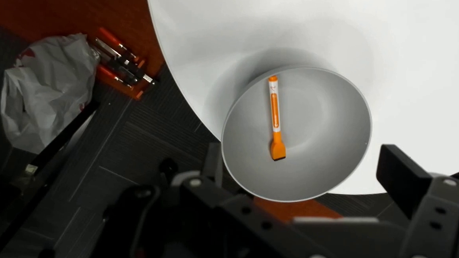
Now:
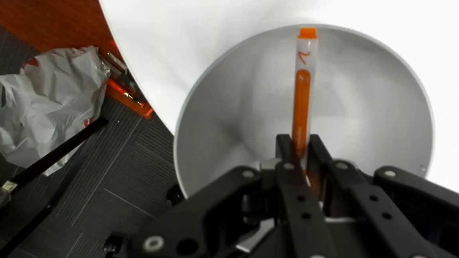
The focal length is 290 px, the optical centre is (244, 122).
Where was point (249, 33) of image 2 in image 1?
[259, 59]
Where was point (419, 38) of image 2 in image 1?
[365, 59]
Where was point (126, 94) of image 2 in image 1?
[116, 78]
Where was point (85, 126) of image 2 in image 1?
[81, 110]
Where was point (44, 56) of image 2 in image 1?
[39, 46]
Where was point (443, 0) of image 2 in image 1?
[379, 35]
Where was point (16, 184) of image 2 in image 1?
[36, 167]
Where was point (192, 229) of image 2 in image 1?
on the gripper
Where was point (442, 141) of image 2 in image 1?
[381, 121]
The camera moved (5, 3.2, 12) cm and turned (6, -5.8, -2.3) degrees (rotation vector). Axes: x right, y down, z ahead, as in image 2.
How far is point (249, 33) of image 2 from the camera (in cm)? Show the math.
In image 1: (259, 59)
Lens distortion: small
With the camera's turn undone = (259, 59) rotated by (-6, 5.8, 2.3) degrees = (290, 91)
Parallax in y = 91 - 33 = 58 px
Pixels from centre = 91 - 122 = -31 px
Depth = (focal length × move down - pixels from centre × move ahead) / parallax = (290 × 3.2 - (-31) × 12) / 58 = (928 - (-372)) / 58 = 1300 / 58 = 22.4 cm
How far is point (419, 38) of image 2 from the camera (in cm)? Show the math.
In image 1: (365, 59)
Lens distortion: small
With the camera's turn undone = (365, 59) rotated by (-6, 5.8, 2.3) degrees = (401, 94)
Parallax in y = 94 - 38 = 56 px
Pixels from centre = 94 - 122 = -28 px
Depth = (focal length × move down - pixels from centre × move ahead) / parallax = (290 × 3.2 - (-28) × 12) / 56 = (928 - (-336)) / 56 = 1264 / 56 = 22.6 cm
